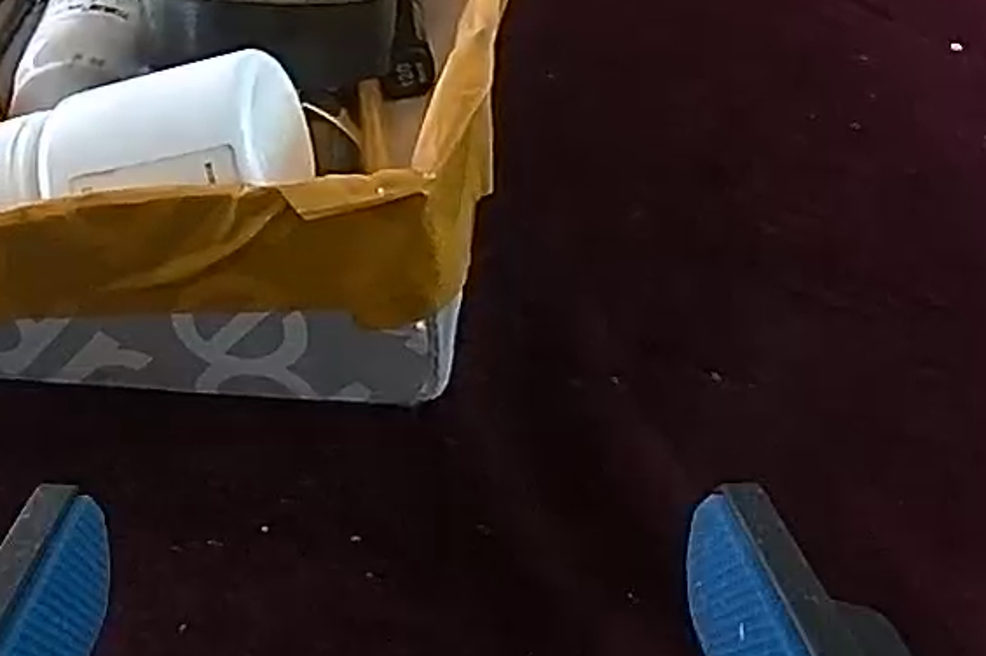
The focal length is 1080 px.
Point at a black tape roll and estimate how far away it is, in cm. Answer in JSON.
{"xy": [325, 25], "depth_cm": 22.2}
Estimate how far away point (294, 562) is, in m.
0.161
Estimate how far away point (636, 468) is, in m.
0.170
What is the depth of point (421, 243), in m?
0.162
